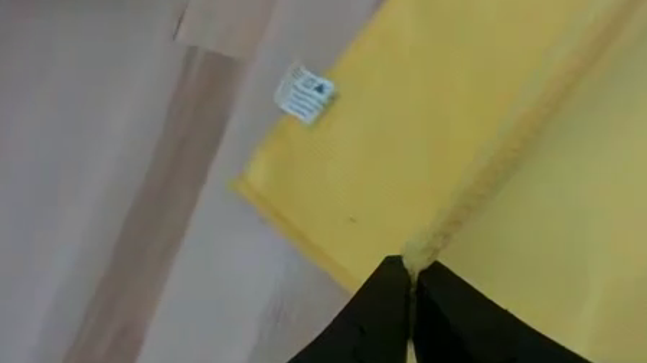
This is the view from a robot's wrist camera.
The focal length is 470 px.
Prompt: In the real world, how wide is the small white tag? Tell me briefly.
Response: Just about 2.3 cm.

